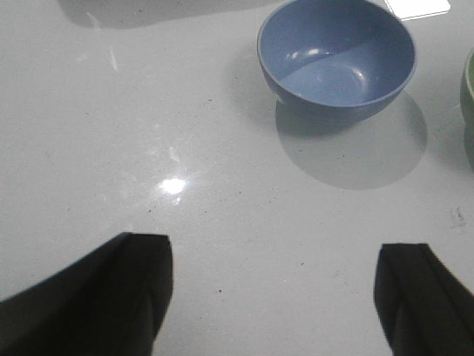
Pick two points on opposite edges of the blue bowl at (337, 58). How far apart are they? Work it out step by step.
Physical size ≈ 13.1 cm
Opposite edges: (260, 58), (415, 58)
Size in the image = 415 - 260 = 155 px
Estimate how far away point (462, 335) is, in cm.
7.8
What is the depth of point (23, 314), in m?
0.074
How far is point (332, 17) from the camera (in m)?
0.410
